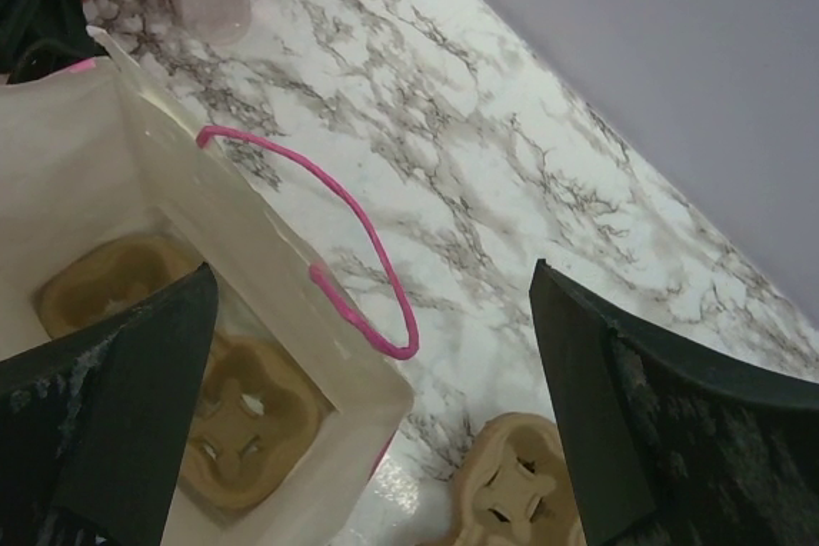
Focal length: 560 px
In the direction the gripper is pointing, how far off is the brown pulp cup carrier at pixel <513, 490>? Give it in inches. Answer in a sentence. The remaining forward travel before the fingers are even with the brown pulp cup carrier at pixel <513, 490> is 1.3 in.
Should the hand be moved left or right to match up with the brown pulp cup carrier at pixel <513, 490>? Answer in a sentence. Aligning the TCP with the brown pulp cup carrier at pixel <513, 490> requires a shift to the right.
